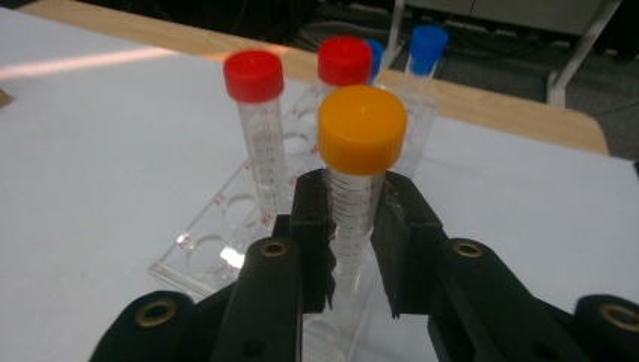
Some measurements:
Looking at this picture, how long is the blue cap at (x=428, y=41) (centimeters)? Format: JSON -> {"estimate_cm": 2.2}
